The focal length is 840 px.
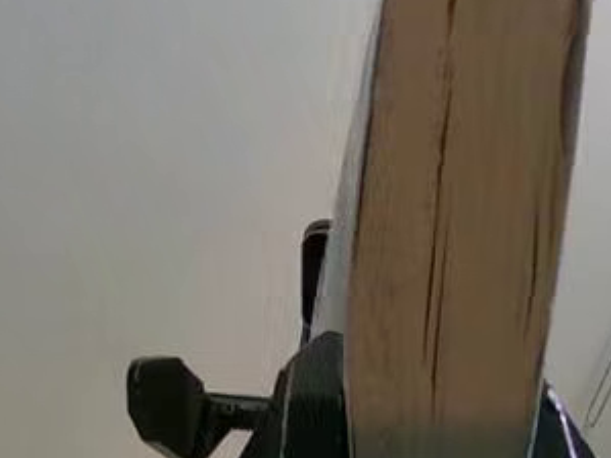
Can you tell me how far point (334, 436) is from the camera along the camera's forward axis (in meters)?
0.07

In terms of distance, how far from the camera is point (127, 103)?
862 mm

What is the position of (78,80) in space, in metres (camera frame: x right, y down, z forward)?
(-0.227, -0.148, 0.848)

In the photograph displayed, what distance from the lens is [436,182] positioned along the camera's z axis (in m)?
0.07

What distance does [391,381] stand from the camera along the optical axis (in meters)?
0.07

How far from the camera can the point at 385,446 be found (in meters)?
0.07

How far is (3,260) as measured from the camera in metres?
0.86

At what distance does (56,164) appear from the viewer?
85.6 centimetres

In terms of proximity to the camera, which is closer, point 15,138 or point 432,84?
point 432,84

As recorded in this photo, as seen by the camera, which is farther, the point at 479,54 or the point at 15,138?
the point at 15,138

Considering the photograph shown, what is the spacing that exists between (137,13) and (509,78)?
32.57 inches

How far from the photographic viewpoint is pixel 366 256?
67 mm

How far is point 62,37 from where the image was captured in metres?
0.84

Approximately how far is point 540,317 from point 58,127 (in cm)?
83.7

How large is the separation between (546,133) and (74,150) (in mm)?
832

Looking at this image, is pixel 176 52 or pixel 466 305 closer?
pixel 466 305

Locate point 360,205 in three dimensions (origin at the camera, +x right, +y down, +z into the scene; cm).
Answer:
(0.5, -0.2, 7.0)

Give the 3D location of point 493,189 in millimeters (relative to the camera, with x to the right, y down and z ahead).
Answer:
(15, -3, 68)
